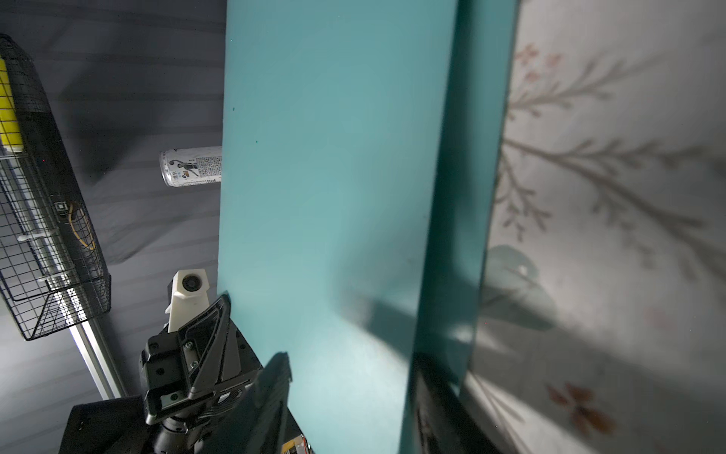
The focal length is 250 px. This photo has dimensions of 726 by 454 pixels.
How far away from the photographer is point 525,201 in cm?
5.5

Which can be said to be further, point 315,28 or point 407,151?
point 315,28

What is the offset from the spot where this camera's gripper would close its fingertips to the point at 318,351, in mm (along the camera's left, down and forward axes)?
(14, 9, 29)

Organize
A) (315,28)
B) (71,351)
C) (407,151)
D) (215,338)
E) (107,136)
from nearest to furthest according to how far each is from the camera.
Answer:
1. (407,151)
2. (315,28)
3. (215,338)
4. (107,136)
5. (71,351)

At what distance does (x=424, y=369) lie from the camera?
84 millimetres

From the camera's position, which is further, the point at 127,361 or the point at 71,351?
the point at 127,361

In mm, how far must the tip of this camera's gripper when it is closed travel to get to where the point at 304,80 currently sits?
110

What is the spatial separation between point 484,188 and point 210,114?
595 millimetres

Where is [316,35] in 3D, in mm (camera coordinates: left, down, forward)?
(13, -69, 101)

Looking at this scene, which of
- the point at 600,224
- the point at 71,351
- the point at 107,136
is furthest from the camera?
the point at 71,351

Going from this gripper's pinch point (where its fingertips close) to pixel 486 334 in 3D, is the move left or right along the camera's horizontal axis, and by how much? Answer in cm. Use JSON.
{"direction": "right", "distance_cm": 3.9}

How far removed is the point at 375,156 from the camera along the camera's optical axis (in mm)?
80

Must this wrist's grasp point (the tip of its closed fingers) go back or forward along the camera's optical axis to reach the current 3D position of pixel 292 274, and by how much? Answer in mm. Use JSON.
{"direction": "forward", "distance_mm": 39}

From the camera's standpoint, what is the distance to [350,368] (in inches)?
4.22

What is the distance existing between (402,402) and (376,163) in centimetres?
7.6

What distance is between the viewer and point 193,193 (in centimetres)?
55.1

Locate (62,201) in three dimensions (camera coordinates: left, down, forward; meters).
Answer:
(0.397, -0.026, 0.351)

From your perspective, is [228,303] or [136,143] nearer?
[228,303]

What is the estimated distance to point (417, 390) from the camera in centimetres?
8.7

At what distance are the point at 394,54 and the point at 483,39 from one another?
0.077 ft

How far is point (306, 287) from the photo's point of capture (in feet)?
0.409

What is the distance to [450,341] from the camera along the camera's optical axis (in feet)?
0.262

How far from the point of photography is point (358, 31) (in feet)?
0.266

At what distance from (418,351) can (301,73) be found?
115mm

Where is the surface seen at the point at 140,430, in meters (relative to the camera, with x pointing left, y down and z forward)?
(0.215, 0.201, 0.260)

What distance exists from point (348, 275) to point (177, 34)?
1.949 ft

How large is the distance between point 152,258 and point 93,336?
178mm
